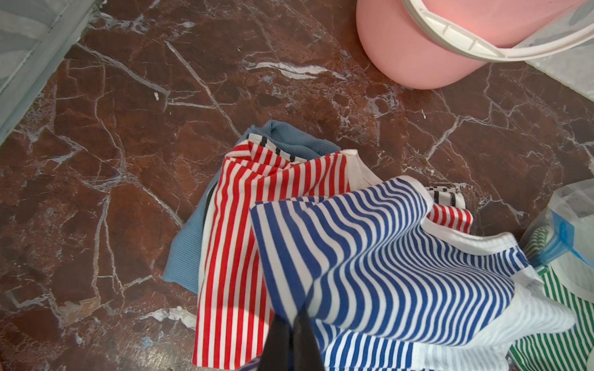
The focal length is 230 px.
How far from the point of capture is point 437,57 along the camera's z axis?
236mm

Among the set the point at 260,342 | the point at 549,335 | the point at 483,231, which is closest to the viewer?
the point at 260,342

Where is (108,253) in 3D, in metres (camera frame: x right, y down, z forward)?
(-0.181, 0.061, 0.217)

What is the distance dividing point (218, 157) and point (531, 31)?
30.8 centimetres

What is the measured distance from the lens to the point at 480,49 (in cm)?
20.2

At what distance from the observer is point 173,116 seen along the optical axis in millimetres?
249

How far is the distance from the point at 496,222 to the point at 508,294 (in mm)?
157

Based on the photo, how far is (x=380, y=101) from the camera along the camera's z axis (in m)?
0.302

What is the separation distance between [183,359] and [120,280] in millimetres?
92

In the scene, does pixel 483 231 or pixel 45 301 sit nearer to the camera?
pixel 45 301

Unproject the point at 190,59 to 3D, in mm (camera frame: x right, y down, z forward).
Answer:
(-123, -135, 262)

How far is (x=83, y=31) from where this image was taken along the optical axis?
0.245 metres

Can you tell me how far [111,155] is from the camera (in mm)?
231

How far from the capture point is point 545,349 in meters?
0.249

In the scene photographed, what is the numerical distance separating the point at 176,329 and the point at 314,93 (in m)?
0.280

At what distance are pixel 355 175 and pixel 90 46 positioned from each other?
307 mm

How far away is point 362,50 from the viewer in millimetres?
310

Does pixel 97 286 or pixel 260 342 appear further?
pixel 97 286

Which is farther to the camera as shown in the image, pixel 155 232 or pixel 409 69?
pixel 409 69

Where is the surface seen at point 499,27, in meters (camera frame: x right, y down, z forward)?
(0.165, -0.121, 0.194)

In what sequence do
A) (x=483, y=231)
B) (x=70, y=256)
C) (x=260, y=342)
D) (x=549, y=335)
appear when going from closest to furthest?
(x=260, y=342) → (x=70, y=256) → (x=549, y=335) → (x=483, y=231)

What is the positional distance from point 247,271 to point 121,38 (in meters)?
0.275

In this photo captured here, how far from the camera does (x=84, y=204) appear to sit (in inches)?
8.62
